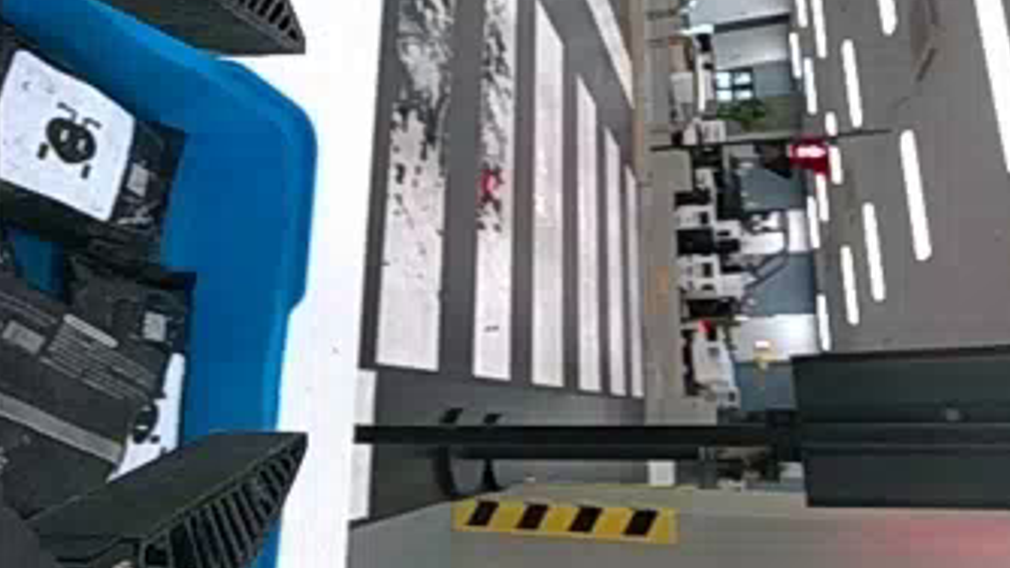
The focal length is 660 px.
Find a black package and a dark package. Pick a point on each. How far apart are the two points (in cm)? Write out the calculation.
Black package: at (137, 300), depth ≈ 33.1 cm
Dark package: at (89, 158), depth ≈ 29.6 cm
Gap in the image plane ≈ 6.8 cm
Depth gap = 33.1 − 29.6 = 3.5 cm
Total distance = √(gap in the image plane² + depth gap²) = √(6.8² + 3.5²) = 7.6 cm
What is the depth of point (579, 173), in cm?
433.8
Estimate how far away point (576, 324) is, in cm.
403.9
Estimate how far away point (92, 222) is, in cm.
30.5
